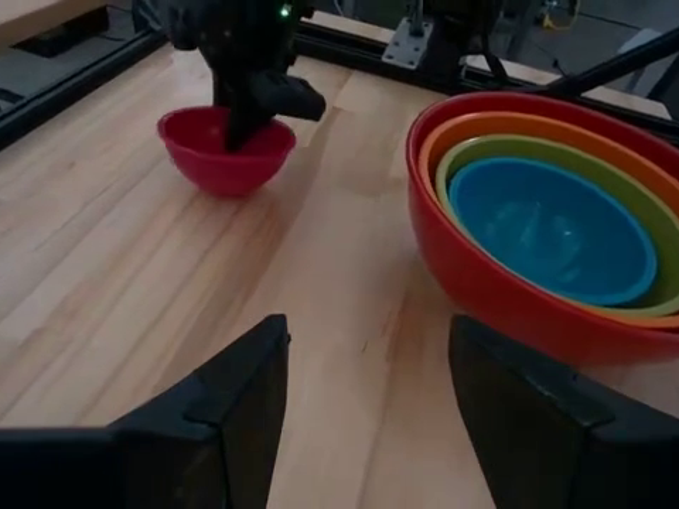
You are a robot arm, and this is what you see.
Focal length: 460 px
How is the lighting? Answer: The lighting is fairly dim, with soft shadows on the table.
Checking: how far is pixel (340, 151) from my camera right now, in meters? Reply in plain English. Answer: The distance between the lens and pixel (340, 151) is 0.504 metres.
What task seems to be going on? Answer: Nesting or unstacking bowls
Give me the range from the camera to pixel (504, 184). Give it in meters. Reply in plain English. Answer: Pixel (504, 184) sits 0.390 metres from the camera.
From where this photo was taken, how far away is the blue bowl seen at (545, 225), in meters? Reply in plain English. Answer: The distance from the camera to the blue bowl seen at (545, 225) is 0.393 metres.
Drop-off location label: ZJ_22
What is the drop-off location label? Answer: The drop-off location label is ZJ_22.
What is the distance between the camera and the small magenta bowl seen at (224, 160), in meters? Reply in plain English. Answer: The small magenta bowl seen at (224, 160) is at a depth of 0.361 metres.
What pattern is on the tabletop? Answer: Wood grain in light and darker strips
